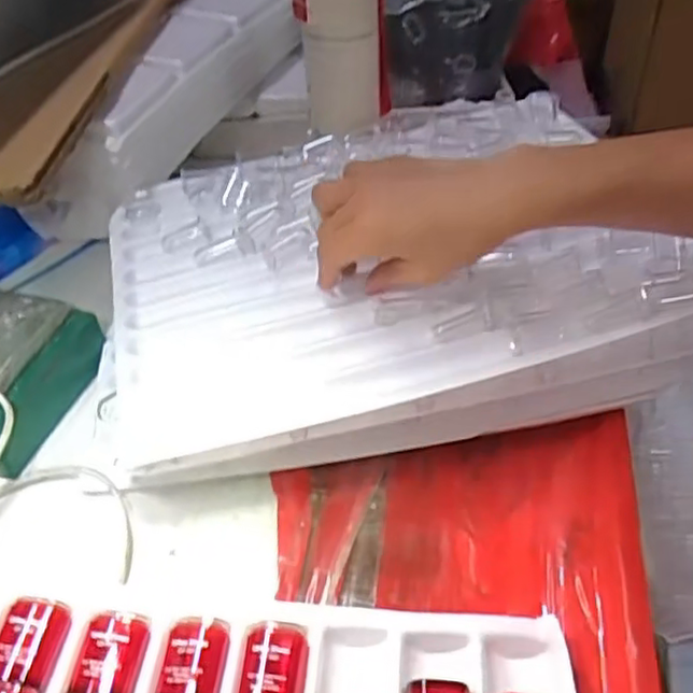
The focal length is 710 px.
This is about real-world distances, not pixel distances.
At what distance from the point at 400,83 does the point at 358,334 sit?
0.406 meters

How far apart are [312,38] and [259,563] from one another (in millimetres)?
430

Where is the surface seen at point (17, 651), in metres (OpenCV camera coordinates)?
(-0.160, 0.148, 0.340)

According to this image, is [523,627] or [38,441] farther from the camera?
[38,441]

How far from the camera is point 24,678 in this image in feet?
1.100

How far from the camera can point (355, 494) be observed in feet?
1.472

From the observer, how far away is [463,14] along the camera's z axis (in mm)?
729

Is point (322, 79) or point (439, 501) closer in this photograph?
point (439, 501)

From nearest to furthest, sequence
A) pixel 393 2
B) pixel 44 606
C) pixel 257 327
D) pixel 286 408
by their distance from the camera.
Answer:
1. pixel 44 606
2. pixel 286 408
3. pixel 257 327
4. pixel 393 2

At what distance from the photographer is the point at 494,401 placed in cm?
42.5

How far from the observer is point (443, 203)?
39.3 centimetres

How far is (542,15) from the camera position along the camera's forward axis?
2.851 feet

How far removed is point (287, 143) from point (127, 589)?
0.525 metres

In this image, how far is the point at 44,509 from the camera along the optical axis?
1.451 feet

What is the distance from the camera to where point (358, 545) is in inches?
16.63

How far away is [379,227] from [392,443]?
0.133 m

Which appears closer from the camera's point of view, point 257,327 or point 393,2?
point 257,327

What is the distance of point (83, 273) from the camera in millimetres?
633

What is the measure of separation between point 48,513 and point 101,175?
11.24 inches

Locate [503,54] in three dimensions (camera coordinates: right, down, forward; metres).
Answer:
(0.167, -0.311, 0.776)

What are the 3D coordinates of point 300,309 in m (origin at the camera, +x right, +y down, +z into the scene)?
(-0.030, -0.024, 0.468)

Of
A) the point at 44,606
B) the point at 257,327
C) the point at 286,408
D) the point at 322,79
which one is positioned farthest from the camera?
the point at 322,79

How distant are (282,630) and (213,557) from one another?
7.4 cm
